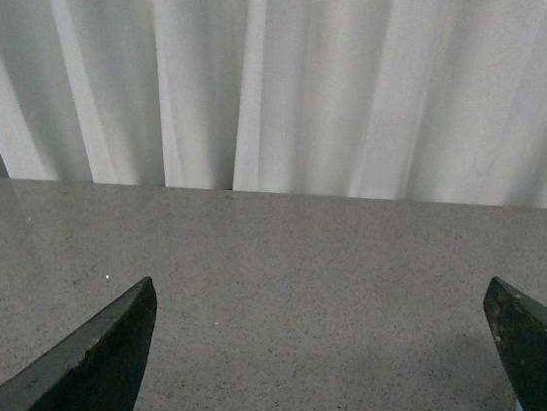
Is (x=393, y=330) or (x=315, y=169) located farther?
(x=315, y=169)

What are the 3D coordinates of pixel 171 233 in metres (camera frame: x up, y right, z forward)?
(-0.041, -0.150, 0.585)

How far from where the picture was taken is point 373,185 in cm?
67.4

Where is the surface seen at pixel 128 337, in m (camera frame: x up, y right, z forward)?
(-0.028, -0.031, 0.083)

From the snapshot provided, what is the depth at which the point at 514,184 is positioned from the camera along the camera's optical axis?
0.655 m

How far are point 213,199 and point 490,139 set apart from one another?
45.2 centimetres

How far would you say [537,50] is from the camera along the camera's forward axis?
0.529 metres

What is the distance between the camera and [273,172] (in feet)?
2.232

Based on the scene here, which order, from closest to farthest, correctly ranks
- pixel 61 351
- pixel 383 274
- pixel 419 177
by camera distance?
pixel 61 351, pixel 383 274, pixel 419 177

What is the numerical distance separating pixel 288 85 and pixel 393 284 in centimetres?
32.5

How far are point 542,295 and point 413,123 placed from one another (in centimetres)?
29.4

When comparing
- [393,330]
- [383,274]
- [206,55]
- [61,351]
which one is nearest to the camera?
[61,351]

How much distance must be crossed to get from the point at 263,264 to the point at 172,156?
0.266m

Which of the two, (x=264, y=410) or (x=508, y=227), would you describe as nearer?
(x=264, y=410)

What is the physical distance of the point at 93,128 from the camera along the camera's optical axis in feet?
2.105

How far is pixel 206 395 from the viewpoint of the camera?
1.186 feet

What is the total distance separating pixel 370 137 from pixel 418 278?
0.780ft

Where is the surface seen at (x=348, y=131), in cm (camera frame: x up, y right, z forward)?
(12.0, 12.2, 64.0)

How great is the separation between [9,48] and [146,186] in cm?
28.9

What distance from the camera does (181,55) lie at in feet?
1.885

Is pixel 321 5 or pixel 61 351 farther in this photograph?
pixel 321 5

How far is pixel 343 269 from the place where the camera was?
517 millimetres

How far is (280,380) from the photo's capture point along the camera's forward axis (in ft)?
1.234
